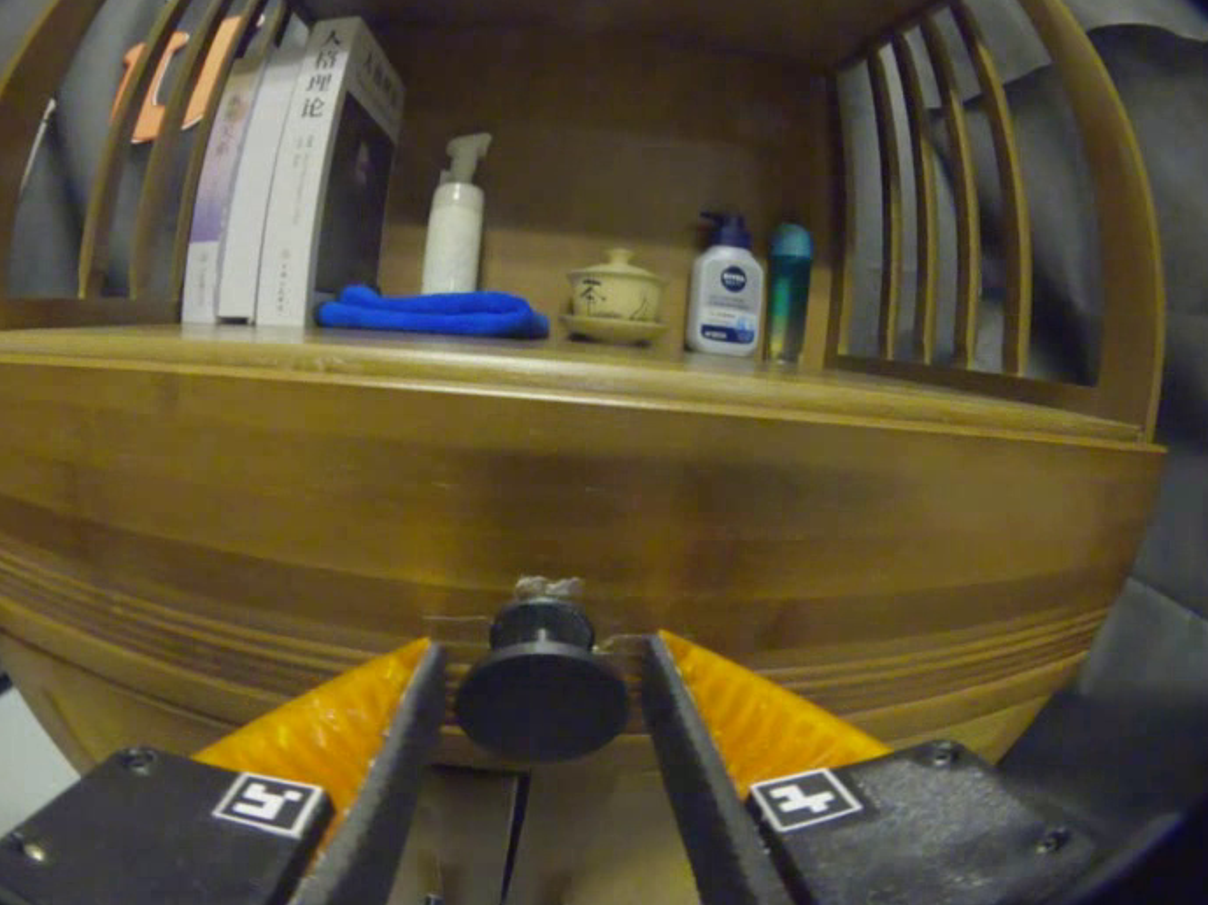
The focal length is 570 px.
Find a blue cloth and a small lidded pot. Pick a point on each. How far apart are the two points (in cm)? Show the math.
Blue cloth: at (433, 311), depth ≈ 35.2 cm
Small lidded pot: at (616, 295), depth ≈ 41.4 cm
Difference across the image ≈ 12.8 cm
Depth difference = 41.4 - 35.2 = 6.2 cm
Distance = √(difference across the image² + depth difference²) = √(12.8² + 6.2²) = 14.2 cm
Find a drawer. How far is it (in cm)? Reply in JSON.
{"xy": [530, 520], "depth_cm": 14.0}
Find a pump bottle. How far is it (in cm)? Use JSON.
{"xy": [454, 221], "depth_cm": 42.6}
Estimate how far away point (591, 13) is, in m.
0.381
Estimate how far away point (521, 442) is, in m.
0.137
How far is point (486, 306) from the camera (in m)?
0.357
